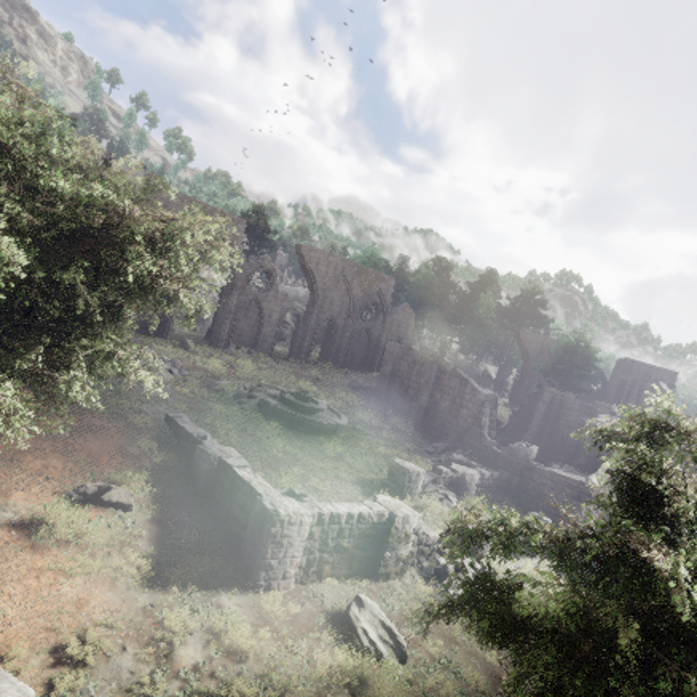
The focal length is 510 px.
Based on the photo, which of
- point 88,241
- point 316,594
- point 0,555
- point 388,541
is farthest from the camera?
point 388,541

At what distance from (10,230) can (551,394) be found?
3775 centimetres

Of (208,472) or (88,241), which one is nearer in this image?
(88,241)

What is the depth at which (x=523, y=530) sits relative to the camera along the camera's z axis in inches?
362

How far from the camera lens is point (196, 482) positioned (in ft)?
62.8

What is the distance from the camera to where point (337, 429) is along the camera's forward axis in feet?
97.5

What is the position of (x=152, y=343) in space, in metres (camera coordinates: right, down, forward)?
(-12.11, -0.17, 33.97)

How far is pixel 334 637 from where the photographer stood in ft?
46.6

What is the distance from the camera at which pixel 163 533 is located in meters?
16.0

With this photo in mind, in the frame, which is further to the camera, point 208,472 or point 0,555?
point 208,472

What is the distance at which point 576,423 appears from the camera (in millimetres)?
38195

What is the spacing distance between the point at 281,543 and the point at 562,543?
349 inches

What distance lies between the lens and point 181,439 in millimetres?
21964

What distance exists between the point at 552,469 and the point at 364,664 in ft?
66.4

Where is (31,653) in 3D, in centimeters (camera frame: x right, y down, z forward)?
(-626, 613, 1081)

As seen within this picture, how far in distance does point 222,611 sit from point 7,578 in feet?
16.0

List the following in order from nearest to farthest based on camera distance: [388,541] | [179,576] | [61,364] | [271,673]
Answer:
[61,364], [271,673], [179,576], [388,541]

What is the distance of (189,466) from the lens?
67.0ft

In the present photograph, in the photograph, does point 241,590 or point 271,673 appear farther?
point 241,590

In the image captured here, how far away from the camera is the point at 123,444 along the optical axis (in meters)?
20.3

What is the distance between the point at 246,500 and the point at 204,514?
1.92 metres

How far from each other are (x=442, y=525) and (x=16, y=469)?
651 inches

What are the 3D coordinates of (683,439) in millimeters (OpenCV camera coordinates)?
(4839, 1323, 6780)
